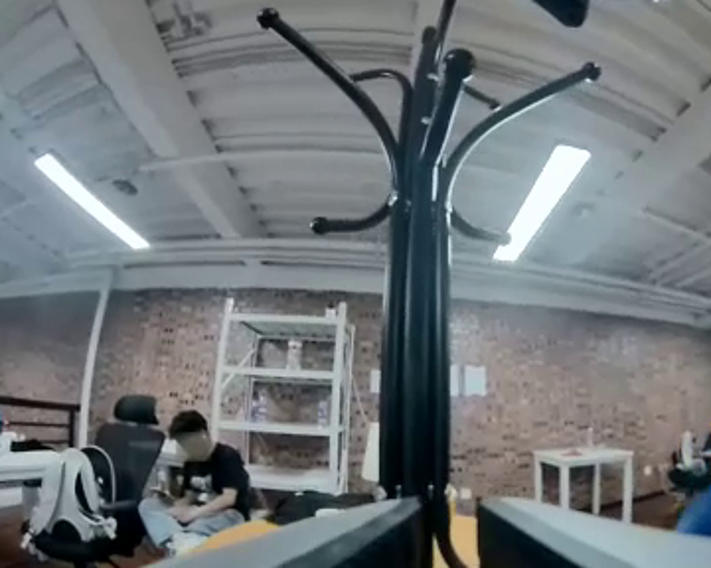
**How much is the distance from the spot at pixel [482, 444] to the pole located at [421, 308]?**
About 8.5 feet apart.

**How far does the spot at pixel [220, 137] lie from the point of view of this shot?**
6.9 feet, roughly.

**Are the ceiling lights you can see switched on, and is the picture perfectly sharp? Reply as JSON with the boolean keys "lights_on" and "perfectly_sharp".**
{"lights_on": true, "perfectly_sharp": false}

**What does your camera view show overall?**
It shows a room with a brick wall and a pale ceiling, with a black coat stand in front and shelving, a seated person, an office chair and a small white table behind it.

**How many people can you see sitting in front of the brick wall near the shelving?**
You can see one person sitting there.

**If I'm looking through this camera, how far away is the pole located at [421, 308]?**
Somewhere near 0.7 feet.

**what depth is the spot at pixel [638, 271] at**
The camera is 8.0 feet from the spot at pixel [638, 271].

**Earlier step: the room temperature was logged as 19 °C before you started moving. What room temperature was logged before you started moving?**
The logged room temperature was 19 °C.

